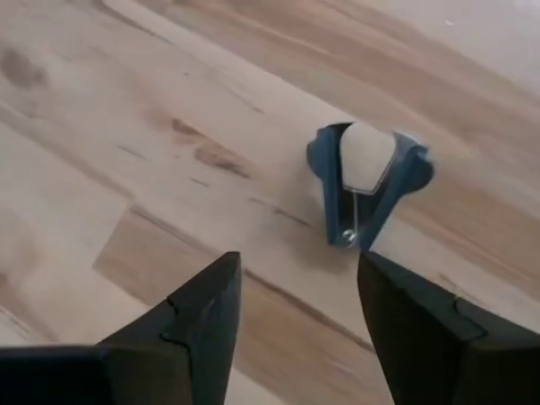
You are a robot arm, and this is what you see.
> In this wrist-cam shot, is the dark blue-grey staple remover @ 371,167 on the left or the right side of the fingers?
Right.
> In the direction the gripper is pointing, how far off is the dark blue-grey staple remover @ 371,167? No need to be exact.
7 centimeters.
